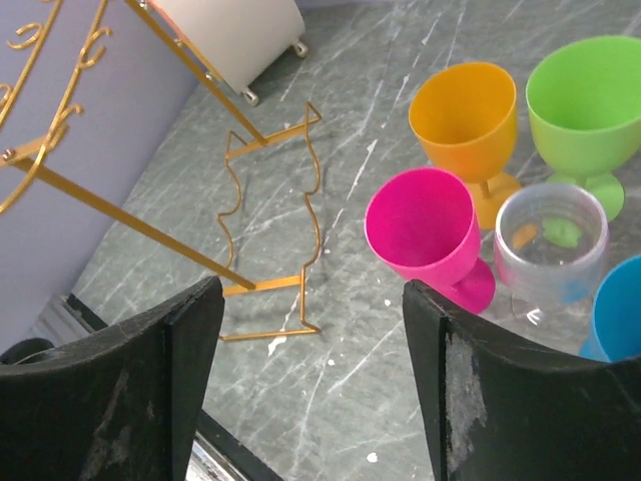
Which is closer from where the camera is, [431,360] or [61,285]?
[431,360]

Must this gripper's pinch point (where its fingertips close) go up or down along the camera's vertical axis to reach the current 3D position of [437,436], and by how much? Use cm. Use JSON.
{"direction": "down", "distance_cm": 3.7}

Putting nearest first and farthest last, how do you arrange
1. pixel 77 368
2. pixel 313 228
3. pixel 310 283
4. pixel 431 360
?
pixel 77 368 < pixel 431 360 < pixel 310 283 < pixel 313 228

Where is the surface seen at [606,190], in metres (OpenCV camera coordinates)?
(0.277, -0.046, 0.388)

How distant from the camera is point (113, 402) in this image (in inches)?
2.89

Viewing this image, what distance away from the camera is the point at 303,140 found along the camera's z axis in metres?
0.63

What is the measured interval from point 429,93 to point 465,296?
0.673 ft

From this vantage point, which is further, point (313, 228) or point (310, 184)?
point (310, 184)

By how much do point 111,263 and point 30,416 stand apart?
0.78 m

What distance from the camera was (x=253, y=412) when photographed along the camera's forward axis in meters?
0.47

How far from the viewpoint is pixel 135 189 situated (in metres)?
0.81

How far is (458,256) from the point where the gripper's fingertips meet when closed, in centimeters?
15.5

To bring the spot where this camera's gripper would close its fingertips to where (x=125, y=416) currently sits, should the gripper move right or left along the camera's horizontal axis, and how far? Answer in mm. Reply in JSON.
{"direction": "left", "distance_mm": 37}

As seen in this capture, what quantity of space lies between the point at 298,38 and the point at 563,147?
606 millimetres

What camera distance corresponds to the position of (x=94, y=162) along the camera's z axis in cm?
77.6

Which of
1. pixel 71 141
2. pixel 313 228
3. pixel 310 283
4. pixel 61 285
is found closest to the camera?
pixel 310 283

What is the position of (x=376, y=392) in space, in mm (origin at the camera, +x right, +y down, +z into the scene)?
(51, 164, 417)

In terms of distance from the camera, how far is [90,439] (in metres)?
0.07

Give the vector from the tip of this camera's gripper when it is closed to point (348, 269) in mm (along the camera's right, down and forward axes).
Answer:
(28, 22, 345)

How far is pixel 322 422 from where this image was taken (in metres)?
0.43

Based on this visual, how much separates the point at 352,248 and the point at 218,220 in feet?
0.83

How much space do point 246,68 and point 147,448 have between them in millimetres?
663

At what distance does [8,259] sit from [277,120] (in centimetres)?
55.0

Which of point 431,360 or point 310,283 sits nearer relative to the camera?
point 431,360

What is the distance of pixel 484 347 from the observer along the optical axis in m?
0.08

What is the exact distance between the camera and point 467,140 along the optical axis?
38.5 centimetres

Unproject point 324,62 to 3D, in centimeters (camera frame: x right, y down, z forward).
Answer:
(-0.7, -30.6, 68.6)
